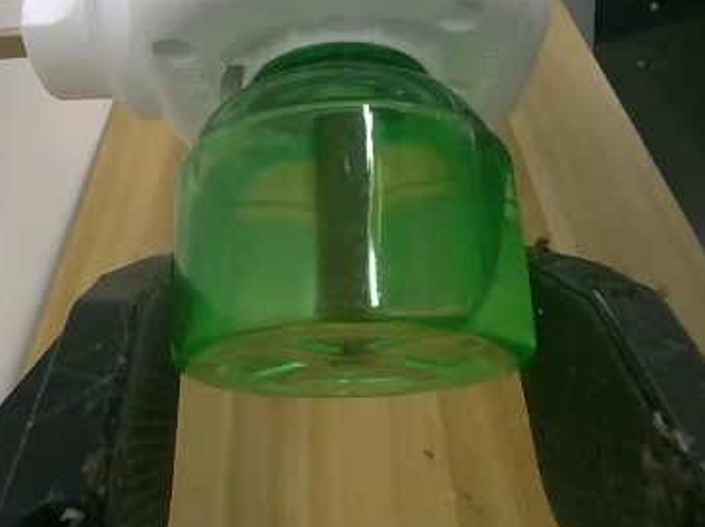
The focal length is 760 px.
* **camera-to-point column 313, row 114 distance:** 7.8 cm
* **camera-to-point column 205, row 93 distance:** 9.3 cm
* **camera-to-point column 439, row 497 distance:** 26.5 cm
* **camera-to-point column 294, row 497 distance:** 27.4 cm
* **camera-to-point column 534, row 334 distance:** 8.5 cm
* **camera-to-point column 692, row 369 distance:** 7.0 cm
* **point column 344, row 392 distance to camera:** 10.2 cm
